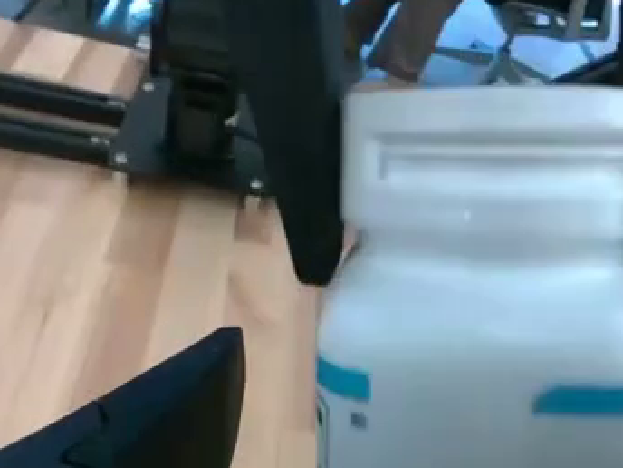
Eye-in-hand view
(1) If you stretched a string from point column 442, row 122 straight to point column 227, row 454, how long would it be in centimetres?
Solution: 6.5 centimetres
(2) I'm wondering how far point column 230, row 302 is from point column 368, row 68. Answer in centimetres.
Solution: 206.4 centimetres
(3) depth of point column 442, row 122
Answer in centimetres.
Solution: 6.3 centimetres
